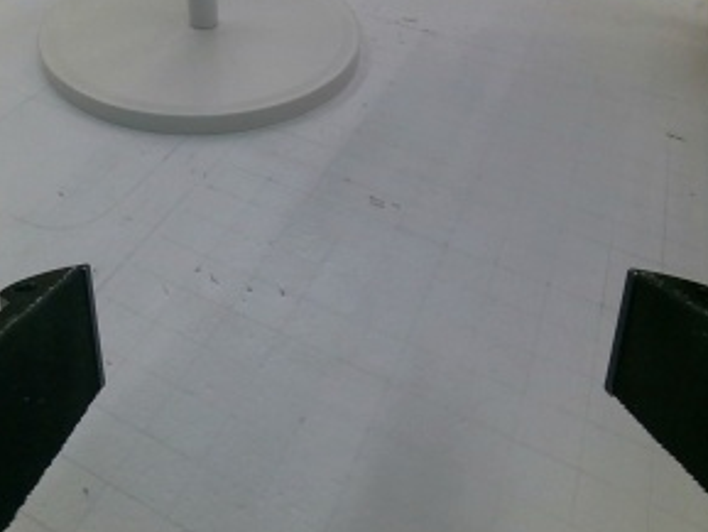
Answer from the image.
the depth at the spot at pixel (x=598, y=91)?
(A) 0.094 metres
(B) 0.233 metres
(C) 0.148 metres
(D) 0.369 metres
Answer:
D
Is the distance from the camera to the spot at pixel (x=564, y=77) smaller than the distance from the camera to the spot at pixel (x=309, y=437)?
(A) Yes
(B) No
Answer:
B
I'm trying to tell which is farther from the camera, the spot at pixel (x=238, y=248) or the spot at pixel (x=346, y=62).
(A) the spot at pixel (x=346, y=62)
(B) the spot at pixel (x=238, y=248)
Answer:
A
The spot at pixel (x=251, y=444) is how far from the camera?
(A) 0.186 metres
(B) 0.267 metres
(C) 0.129 metres
(D) 0.384 metres
Answer:
A
Has the spot at pixel (x=586, y=116) got more than 0.6 metres of space between it and the camera?
(A) No
(B) Yes
Answer:
A
distance from the spot at pixel (x=309, y=437) to the spot at pixel (x=251, y=444)?
Answer:
0.021 metres
The spot at pixel (x=564, y=77) and the spot at pixel (x=346, y=62): distance?
(A) 0.092 metres
(B) 0.153 metres
Answer:
B
How distant is the spot at pixel (x=598, y=91) from the spot at pixel (x=238, y=248)?
(A) 0.162 metres
(B) 0.097 metres
(C) 0.272 metres
(D) 0.058 metres
Answer:
C
